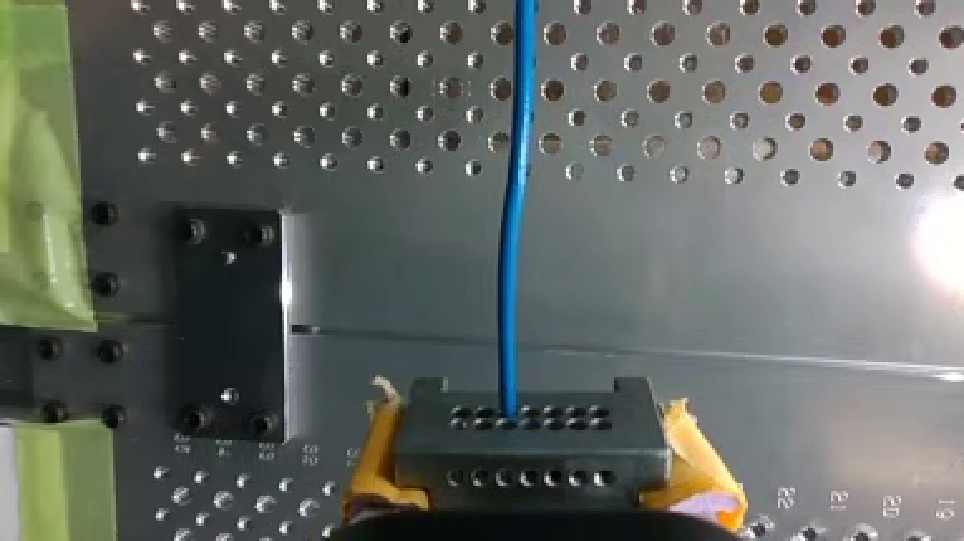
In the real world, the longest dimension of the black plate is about 9.8 cm.
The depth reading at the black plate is 32.2 cm.
